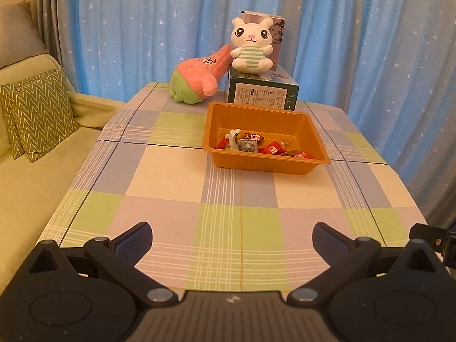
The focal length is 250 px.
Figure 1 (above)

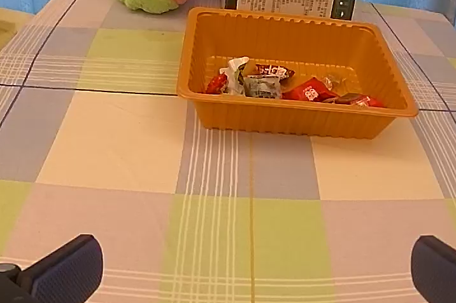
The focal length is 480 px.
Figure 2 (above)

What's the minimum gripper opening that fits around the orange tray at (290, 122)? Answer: 275 millimeters
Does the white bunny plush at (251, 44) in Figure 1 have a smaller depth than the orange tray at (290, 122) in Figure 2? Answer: nope
